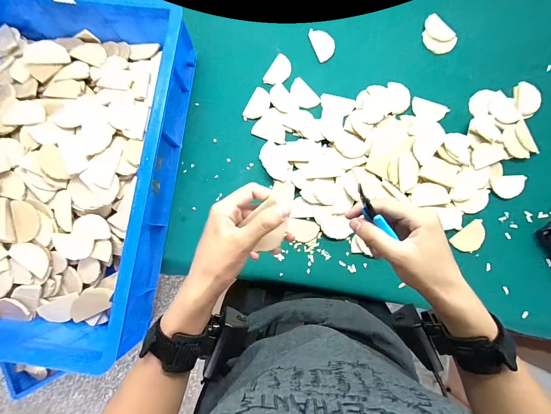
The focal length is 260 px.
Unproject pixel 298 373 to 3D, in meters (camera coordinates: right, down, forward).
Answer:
(0.020, 0.138, 0.215)

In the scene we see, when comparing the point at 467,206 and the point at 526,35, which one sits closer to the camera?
the point at 467,206

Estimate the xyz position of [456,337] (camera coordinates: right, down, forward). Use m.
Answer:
(0.172, 0.123, 0.245)

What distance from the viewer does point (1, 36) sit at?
1.659 ft

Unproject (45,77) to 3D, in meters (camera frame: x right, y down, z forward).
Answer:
(-0.433, -0.244, 0.488)

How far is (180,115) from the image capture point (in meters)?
0.523

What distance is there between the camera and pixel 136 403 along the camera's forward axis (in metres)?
0.241

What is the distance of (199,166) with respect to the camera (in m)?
0.530

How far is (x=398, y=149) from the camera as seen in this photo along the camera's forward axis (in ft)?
1.620

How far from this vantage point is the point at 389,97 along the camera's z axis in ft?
1.740

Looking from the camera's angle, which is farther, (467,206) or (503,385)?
(467,206)

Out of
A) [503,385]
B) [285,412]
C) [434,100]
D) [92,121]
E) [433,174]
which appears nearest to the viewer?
[285,412]

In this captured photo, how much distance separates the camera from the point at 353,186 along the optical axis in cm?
48.3

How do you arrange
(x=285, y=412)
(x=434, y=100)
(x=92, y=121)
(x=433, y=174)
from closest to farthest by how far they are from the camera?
(x=285, y=412) < (x=92, y=121) < (x=433, y=174) < (x=434, y=100)

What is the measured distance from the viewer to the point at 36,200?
1.438ft

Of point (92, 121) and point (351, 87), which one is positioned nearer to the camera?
point (92, 121)

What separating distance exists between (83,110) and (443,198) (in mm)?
671

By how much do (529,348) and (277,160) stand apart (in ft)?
3.932

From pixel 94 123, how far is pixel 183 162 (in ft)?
0.514

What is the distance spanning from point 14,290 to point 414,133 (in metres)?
0.779

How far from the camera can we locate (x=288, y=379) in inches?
7.99

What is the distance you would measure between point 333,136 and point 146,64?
0.397 meters

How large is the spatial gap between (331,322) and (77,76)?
0.618 meters
